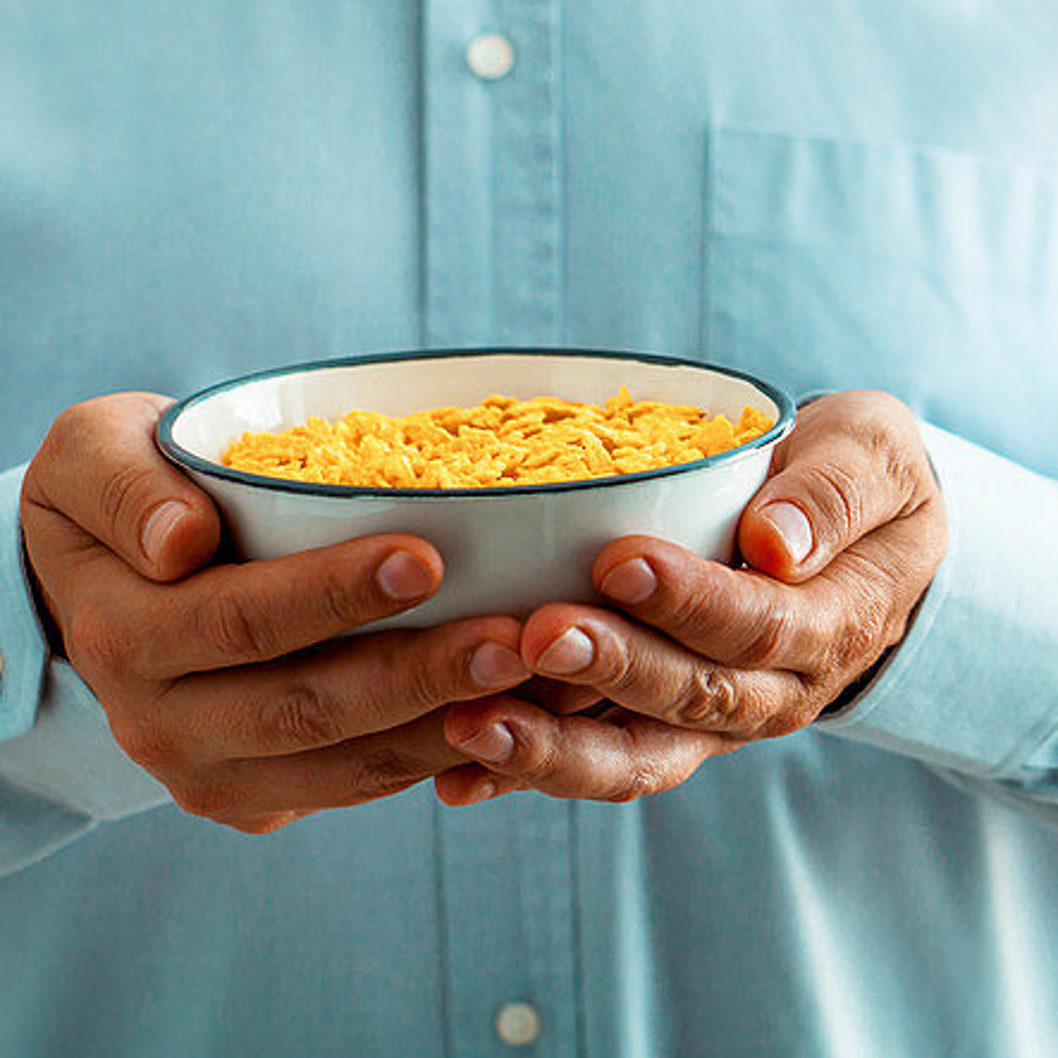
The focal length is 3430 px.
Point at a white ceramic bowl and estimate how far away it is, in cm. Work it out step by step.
Pixel: (500, 519)
Edges: (163, 450), (763, 476)
Span in the image = √((763 − 163)² + (476 − 450)²) = 601 px
Real span ≈ 14.0 cm
Distance = focal length × real span / span in the image = 3430 × 14.0 / 601 = 79.9 cm
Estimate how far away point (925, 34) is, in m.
1.08
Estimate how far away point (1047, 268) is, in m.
1.07
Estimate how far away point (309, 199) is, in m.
1.05
